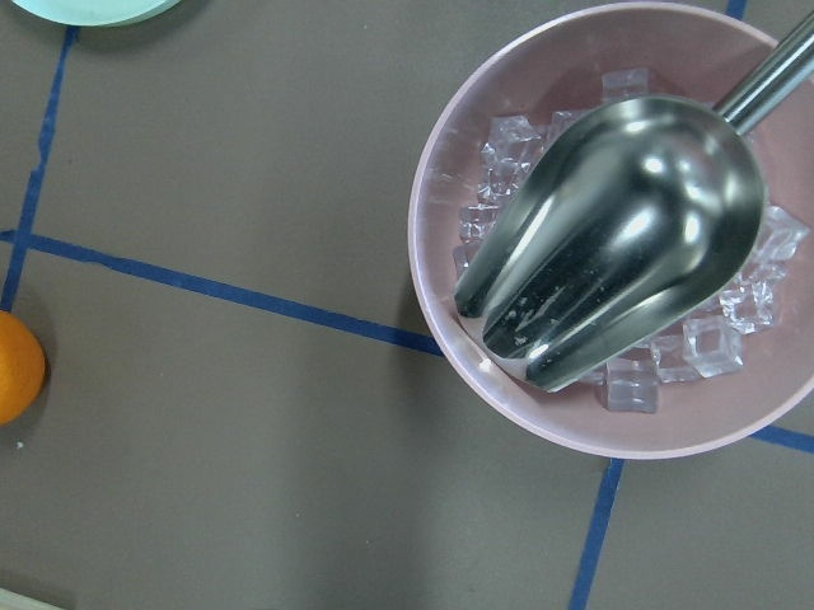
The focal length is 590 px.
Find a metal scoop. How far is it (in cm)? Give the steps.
Location: (631, 223)
Opposite edges: (602, 107), (713, 296)
Size in the image = √((713 - 602)² + (296 - 107)²) = 219 px
Actual size ≈ 9.6 cm
Distance = focal length · actual size / size in the image = 590 · 9.6 / 219 = 25.9 cm
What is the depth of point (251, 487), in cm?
37.3
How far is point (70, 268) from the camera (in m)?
0.39
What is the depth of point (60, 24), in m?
0.39
